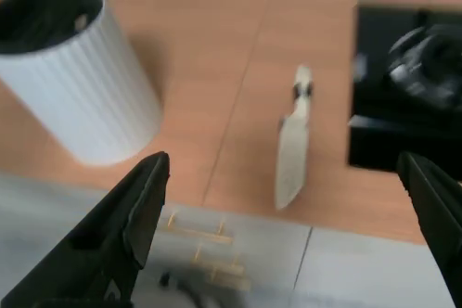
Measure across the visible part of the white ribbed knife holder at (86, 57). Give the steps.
Real span ≈ 14.5 cm
Opposite edges: (31, 110), (119, 26)
Span in the image = √((119 - 31)² + (110 - 26)²) = 122 px
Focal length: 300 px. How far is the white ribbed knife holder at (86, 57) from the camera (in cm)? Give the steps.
Depth = focal length · real span / span in the image = 300 · 14.5 / 122 = 35.7 cm
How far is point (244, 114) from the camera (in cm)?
51.0
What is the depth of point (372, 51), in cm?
57.7
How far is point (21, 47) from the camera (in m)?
0.304
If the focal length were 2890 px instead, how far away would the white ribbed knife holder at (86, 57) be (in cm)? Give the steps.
Depth = focal length · real span / span in the image = 2890 · 14.5 / 122 = 343.5 cm
